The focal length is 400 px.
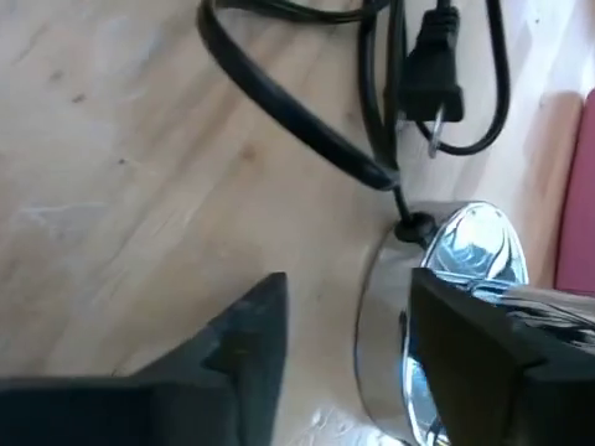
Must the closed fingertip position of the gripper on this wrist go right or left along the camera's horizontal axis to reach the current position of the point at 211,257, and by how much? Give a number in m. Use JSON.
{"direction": "left", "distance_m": 0.034}

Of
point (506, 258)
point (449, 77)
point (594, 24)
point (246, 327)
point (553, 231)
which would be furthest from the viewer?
point (594, 24)

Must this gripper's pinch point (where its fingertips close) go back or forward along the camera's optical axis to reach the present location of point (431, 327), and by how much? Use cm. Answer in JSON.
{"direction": "back", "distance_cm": 2.5}

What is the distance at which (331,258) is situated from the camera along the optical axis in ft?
0.421

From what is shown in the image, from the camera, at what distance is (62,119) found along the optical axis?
7.9 centimetres

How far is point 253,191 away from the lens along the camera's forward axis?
0.355 feet

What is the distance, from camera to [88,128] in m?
0.082

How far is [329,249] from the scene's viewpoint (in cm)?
12.7

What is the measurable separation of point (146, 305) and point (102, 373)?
0.053 ft

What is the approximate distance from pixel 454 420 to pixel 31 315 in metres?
0.082

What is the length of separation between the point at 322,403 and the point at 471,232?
0.264 feet

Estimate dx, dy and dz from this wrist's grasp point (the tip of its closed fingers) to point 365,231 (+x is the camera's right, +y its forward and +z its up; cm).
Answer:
(1.0, 2.9, 1.6)

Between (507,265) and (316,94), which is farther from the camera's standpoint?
(507,265)

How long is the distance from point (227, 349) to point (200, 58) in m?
0.069

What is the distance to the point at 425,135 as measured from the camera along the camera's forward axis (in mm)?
154

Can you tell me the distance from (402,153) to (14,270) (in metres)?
0.123

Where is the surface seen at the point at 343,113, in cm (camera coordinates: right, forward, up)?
(1.5, 12.9, 3.5)

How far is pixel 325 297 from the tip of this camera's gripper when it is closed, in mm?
19

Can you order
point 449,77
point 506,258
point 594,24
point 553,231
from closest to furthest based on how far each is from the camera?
point 449,77 < point 506,258 < point 553,231 < point 594,24

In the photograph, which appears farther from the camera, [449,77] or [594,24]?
[594,24]

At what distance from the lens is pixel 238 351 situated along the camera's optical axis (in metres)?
0.064

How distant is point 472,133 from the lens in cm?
18.3

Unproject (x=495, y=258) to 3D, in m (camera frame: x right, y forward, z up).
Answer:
(0.078, 0.158, -0.014)

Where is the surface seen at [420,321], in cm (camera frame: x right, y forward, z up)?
(2.8, 9.1, -2.2)

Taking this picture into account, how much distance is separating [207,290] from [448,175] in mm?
118

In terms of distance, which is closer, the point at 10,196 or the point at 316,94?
the point at 10,196

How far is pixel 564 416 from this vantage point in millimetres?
47
